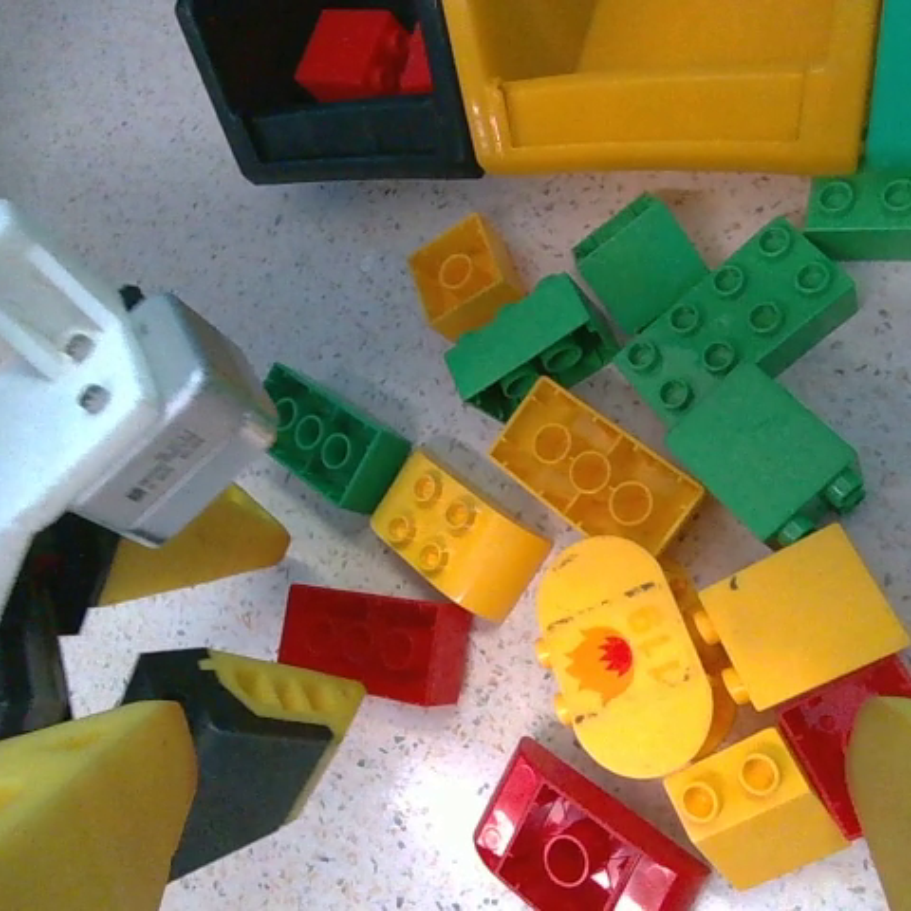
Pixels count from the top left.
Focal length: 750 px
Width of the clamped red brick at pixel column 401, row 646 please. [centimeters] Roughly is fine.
That'd be about 3 centimeters.
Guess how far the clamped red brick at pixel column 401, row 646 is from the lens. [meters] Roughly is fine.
The clamped red brick at pixel column 401, row 646 sits about 0.24 meters away.
